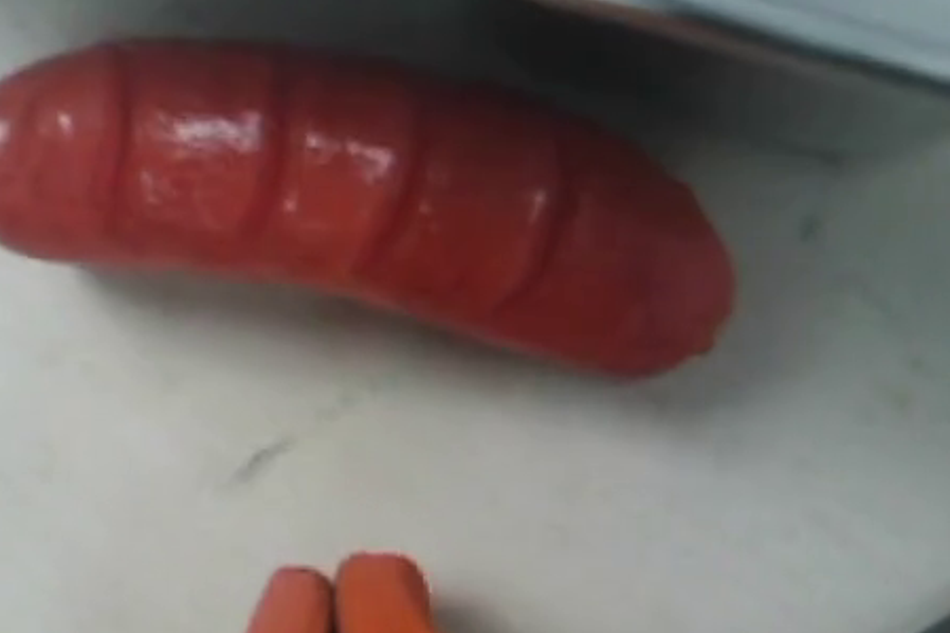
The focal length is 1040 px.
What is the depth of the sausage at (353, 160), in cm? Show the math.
Real span: about 2.6 cm
Edges: (327, 290), (373, 61)
Span in pixels = sqrt((373 - 327)^2 + (290 - 61)^2) = 234 px
Distance from the camera = focal length * real span / span in pixels = 1040 * 2.6 / 234 = 11.6 cm
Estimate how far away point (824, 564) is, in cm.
12.8
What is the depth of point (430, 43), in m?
0.138
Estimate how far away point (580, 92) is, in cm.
13.5
